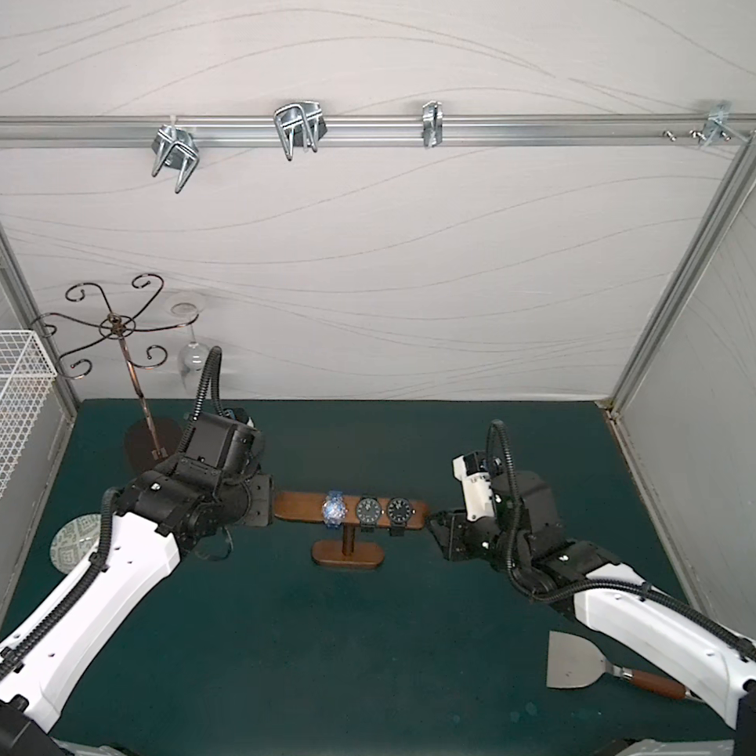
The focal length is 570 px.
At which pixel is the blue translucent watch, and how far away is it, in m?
(334, 510), 0.871 m
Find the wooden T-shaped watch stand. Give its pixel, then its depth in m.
(289, 505), 0.888 m
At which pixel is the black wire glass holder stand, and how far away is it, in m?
(156, 445), 1.113 m
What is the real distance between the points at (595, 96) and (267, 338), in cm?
67.1
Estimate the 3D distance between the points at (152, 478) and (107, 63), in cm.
60.3
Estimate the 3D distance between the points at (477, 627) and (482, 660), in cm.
5.2
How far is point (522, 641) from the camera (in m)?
0.91
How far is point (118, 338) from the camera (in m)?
0.91
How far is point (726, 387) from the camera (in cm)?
89.8
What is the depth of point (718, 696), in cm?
46.9
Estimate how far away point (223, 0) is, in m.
0.73
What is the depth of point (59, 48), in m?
0.76
